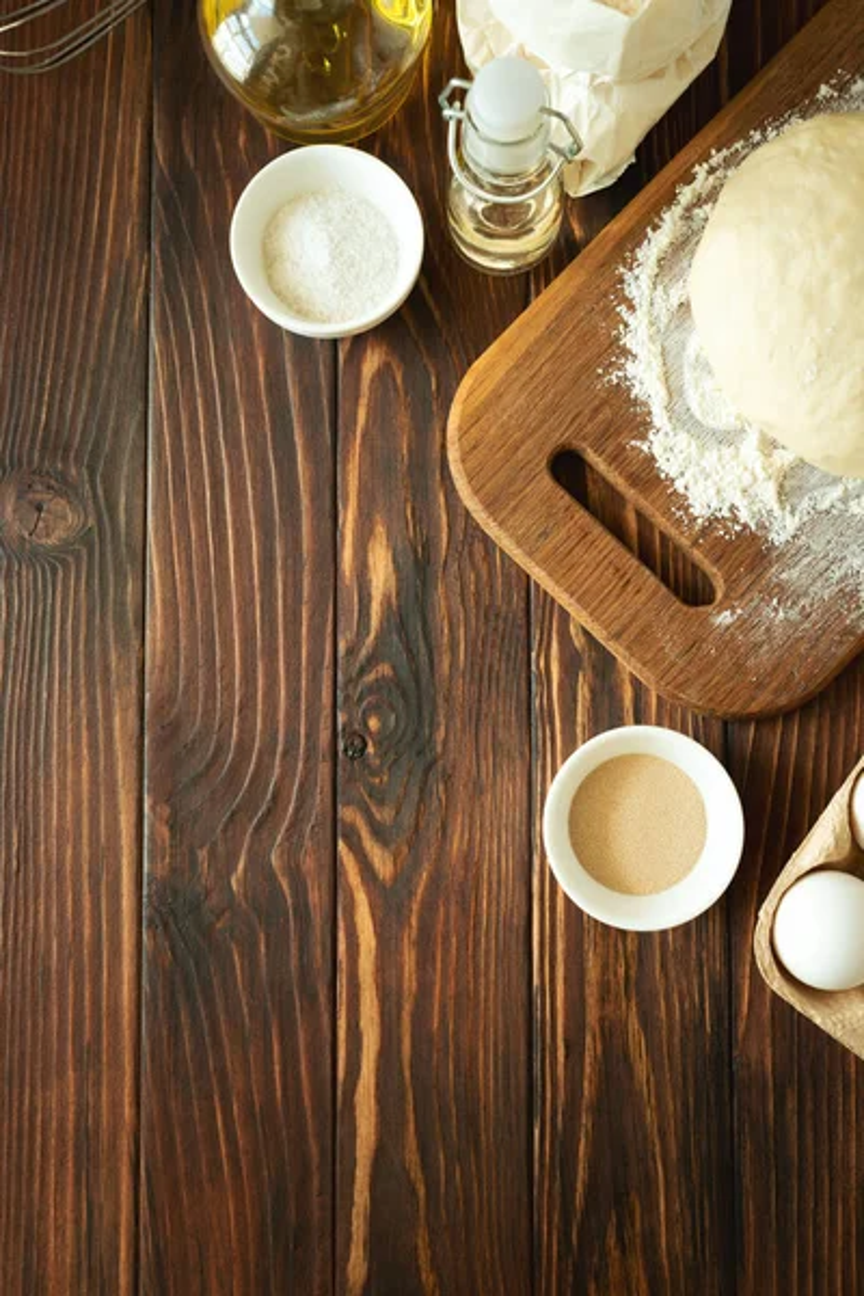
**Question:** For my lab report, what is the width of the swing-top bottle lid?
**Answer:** Edge to edge, the swing-top bottle lid spans 2.7 cm.

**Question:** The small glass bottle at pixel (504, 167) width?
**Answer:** A gripper closing on the small glass bottle at pixel (504, 167) needs an opening of about 4.4 cm.

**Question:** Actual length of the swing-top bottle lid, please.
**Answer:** In real life, the swing-top bottle lid is about 3.9 cm long.

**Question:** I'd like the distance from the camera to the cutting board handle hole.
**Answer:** The cutting board handle hole lies at roughly 79.1 cm from the camera.

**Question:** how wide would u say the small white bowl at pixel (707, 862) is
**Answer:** A grasp on the small white bowl at pixel (707, 862) requires a jaw opening of about 7.4 cm.

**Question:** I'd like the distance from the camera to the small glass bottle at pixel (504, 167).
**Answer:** From the viewpoint of this photo, the small glass bottle at pixel (504, 167) is 73.8 cm away.

